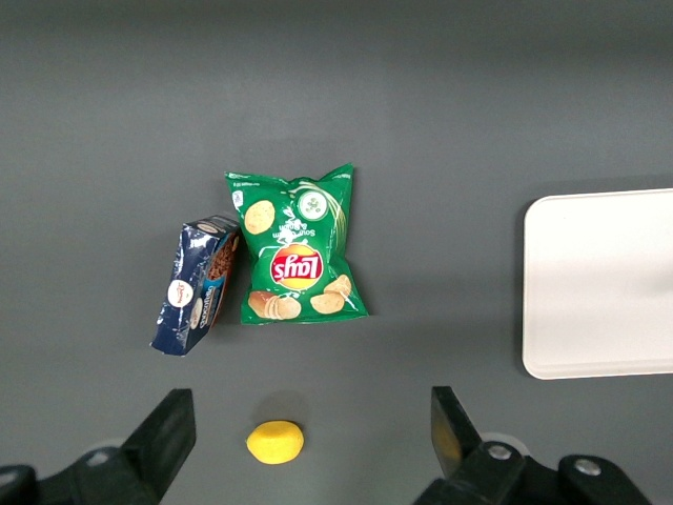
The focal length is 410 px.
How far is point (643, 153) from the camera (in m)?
0.524
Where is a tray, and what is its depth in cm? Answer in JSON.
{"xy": [599, 247], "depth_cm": 54.1}
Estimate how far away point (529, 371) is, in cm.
57.0
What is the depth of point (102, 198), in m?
0.530
